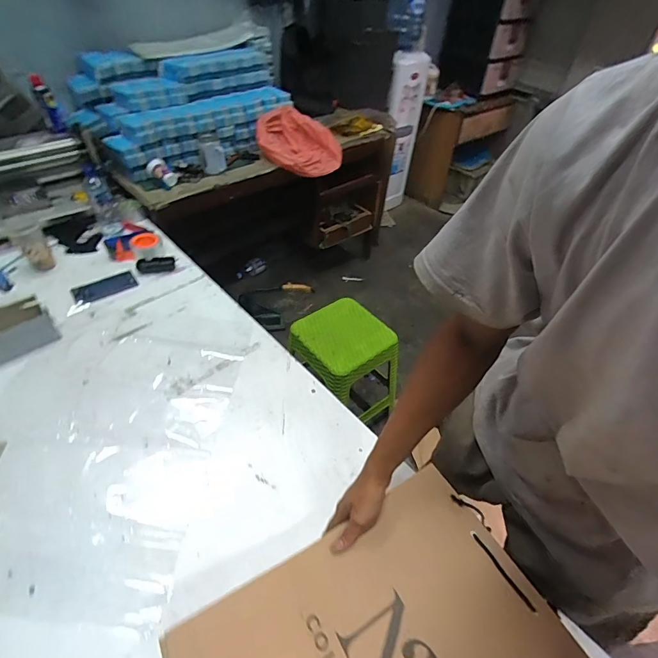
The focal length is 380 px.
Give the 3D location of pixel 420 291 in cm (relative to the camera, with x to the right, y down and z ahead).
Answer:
(48.9, -19.9, 200.5)

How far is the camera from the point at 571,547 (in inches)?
19.94

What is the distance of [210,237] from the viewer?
184.2cm

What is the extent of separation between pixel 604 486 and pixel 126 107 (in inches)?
72.95

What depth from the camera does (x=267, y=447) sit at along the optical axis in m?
0.778

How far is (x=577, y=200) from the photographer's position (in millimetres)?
248

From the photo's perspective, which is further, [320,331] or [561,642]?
[320,331]

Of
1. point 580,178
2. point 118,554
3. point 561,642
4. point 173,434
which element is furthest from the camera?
point 173,434

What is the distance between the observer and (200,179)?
147.3cm

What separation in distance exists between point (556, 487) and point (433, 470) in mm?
177

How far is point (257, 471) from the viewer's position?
74.2 cm

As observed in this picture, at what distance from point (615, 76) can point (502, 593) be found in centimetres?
59.4

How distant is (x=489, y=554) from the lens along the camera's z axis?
0.546m

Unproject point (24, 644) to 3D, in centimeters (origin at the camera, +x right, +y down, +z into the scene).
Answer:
(-44.5, 46.0, 55.0)

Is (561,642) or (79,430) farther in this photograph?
(79,430)

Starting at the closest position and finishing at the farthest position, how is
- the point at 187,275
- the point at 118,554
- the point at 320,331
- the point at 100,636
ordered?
the point at 100,636 → the point at 118,554 → the point at 187,275 → the point at 320,331

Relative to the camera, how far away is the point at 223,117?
153.2 cm

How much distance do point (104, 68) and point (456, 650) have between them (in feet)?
7.084

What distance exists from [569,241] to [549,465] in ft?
1.184

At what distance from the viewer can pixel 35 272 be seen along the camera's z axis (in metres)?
1.158

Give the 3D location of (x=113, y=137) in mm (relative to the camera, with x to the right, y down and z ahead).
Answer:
(-801, -713, 1400)

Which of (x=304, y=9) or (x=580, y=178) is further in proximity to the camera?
(x=304, y=9)

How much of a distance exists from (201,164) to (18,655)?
146.0 cm
